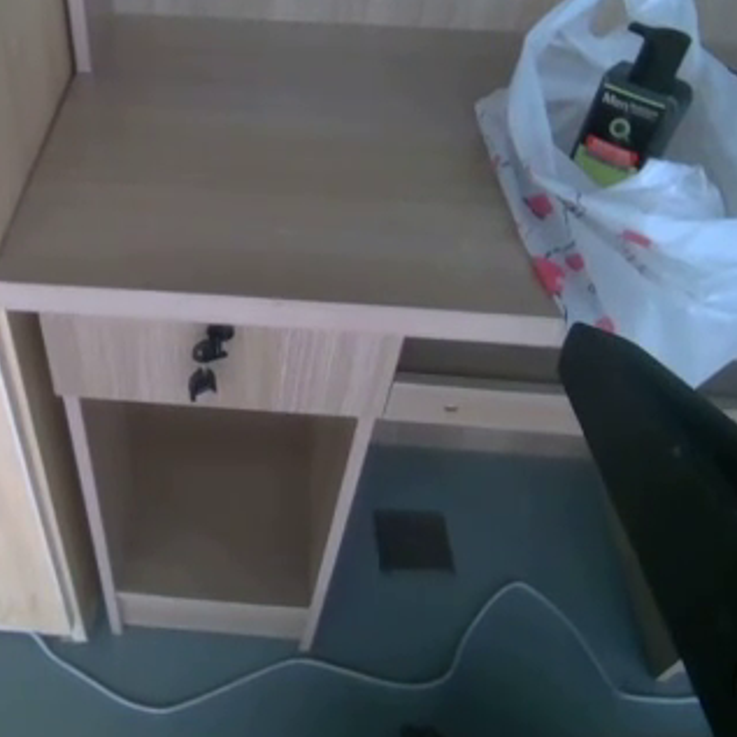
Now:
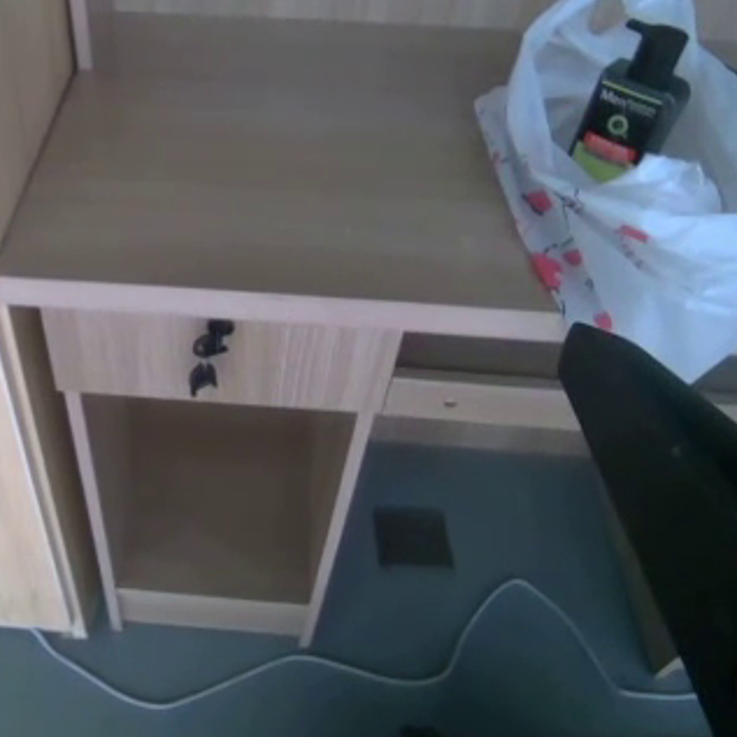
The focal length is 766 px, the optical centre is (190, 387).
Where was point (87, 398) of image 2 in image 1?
[86, 403]
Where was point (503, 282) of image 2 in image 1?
[504, 287]
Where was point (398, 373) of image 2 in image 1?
[399, 378]
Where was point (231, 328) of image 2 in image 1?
[230, 334]
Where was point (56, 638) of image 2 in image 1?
[56, 642]
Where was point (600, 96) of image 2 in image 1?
[602, 99]
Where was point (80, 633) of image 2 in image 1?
[79, 637]
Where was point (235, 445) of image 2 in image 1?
[235, 448]
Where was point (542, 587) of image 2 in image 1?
[543, 590]
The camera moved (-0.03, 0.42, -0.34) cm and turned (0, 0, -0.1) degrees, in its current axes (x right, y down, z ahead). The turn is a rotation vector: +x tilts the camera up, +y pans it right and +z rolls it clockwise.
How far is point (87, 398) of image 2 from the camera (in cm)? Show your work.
Match in image 1: (86, 403)
Lens distortion: small
Without the rotation = (86, 403) rotated by (0, 0, 0.1) degrees = (86, 403)
Parallax in y = 403 - 398 = 5 px, too small to triangulate
Depth by eye ≈ 72.6 cm
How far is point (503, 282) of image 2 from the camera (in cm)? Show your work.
Match in image 1: (504, 287)
Lens distortion: small
Without the rotation = (504, 287) rotated by (0, 0, 0.1) degrees = (504, 288)
Parallax in y = 288 - 282 = 6 px, too small to triangulate
Depth by eye ≈ 58.0 cm
